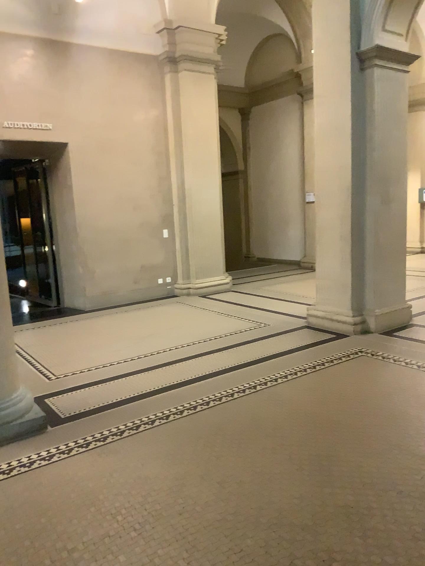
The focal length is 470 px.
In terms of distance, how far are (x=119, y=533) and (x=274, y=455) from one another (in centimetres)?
105

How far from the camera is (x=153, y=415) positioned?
3.57 meters

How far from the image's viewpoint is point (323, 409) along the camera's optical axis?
355 cm

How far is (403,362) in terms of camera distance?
4344 millimetres

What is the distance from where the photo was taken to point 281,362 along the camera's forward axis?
4.57 metres

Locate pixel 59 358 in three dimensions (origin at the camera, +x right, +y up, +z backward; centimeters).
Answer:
(-156, -84, -485)

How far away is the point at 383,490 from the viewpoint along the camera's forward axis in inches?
98.6

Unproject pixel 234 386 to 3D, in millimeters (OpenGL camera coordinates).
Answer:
(199, -950, -4062)

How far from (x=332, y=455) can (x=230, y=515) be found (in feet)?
2.70

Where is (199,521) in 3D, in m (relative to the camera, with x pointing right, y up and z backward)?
(-0.06, -1.22, -2.34)

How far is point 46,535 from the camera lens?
91.1 inches

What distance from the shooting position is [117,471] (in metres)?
2.83

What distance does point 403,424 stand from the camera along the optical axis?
322cm

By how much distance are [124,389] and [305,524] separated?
2236mm

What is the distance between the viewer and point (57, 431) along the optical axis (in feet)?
11.2

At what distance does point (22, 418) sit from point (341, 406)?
2.35 meters
